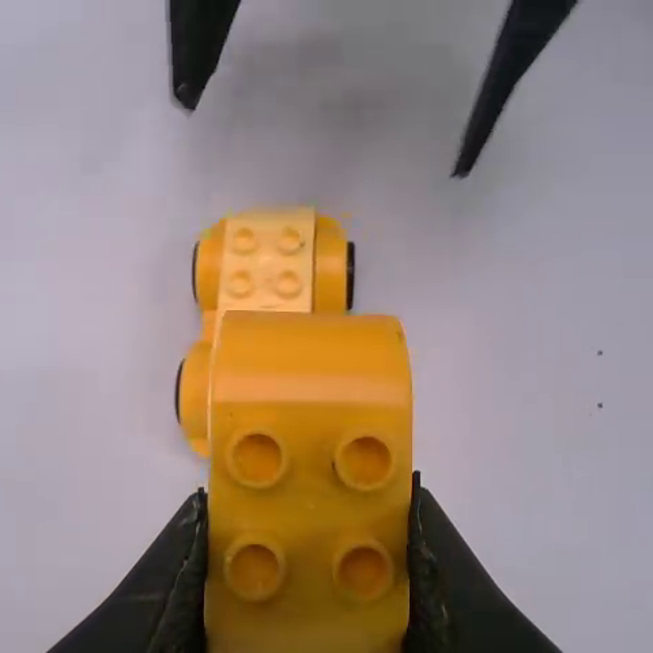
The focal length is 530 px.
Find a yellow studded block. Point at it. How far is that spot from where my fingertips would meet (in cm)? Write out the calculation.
Where the fingertips would meet: at (290, 524), depth ≈ 9.5 cm
Yellow studded block: at (310, 388), depth ≈ 8.3 cm
Ahead = object depth − fingertip depth = 8.3 − 9.5 = -1.2 cm
Right of the fingertips ≈ 0.3 cm
Down from the fingertips ≈ -2.6 cm
Distance = √(ahead² + right² + down²) = √((-1.2)² + 0.3² + (-2.6)²) = 2.9 cm
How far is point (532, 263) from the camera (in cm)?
21.8
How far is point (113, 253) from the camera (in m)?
0.232
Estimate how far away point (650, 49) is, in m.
0.251
